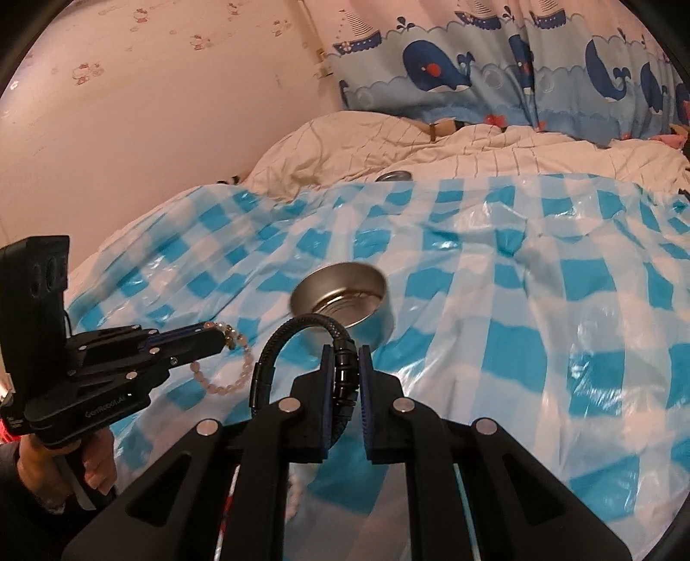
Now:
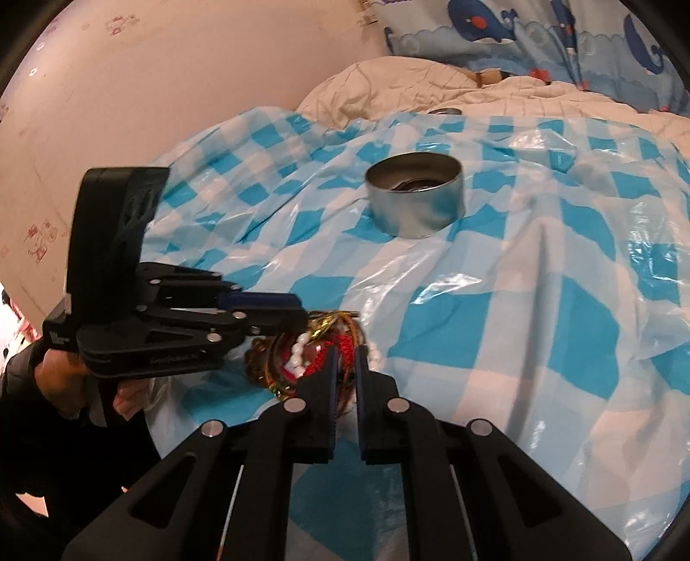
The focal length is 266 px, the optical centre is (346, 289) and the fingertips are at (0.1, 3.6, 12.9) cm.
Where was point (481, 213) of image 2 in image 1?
[405, 339]
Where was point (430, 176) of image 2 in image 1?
[362, 287]
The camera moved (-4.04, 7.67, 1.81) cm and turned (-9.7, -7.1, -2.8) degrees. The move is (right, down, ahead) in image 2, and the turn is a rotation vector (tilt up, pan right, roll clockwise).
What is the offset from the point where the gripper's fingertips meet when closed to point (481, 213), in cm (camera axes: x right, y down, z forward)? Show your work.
Same point in image 1: (405, 339)
Lens distortion: too large to triangulate
Depth by eye ≈ 20.8 cm
Right of the camera ≈ 12.0 cm
Down from the camera ≈ -6.8 cm
From the fingertips = (right, down, depth) - fingertips = (12.0, -6.8, 20.8) - (0.1, 3.6, 12.9) = (11.9, -10.4, 7.9) cm
Would the fingertips close on that exact spot? no
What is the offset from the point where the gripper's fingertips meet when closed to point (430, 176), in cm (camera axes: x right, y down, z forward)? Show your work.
Same point in image 1: (362, 287)
Lens distortion: too large to triangulate
Depth by eye ≈ 26.3 cm
Right of the camera ≈ 9.3 cm
Down from the camera ≈ -12.5 cm
From the fingertips = (right, down, depth) - fingertips = (9.3, -12.5, 26.3) - (0.1, 3.6, 12.9) = (9.2, -16.1, 13.4) cm
Would the fingertips close on that exact spot? no
